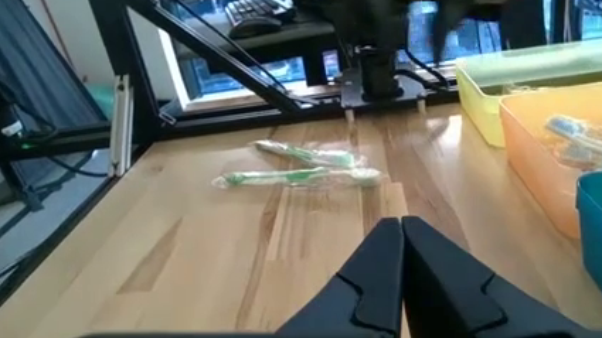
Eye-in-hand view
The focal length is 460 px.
| nearest pick (the surface at (585, 78), the surface at (94, 98)) | surface at (585, 78) |
| range to the surface at (512, 221) (cm) | 38.8 |
| the surface at (323, 226) to the surface at (428, 159) dist (cm) | 16.3 |
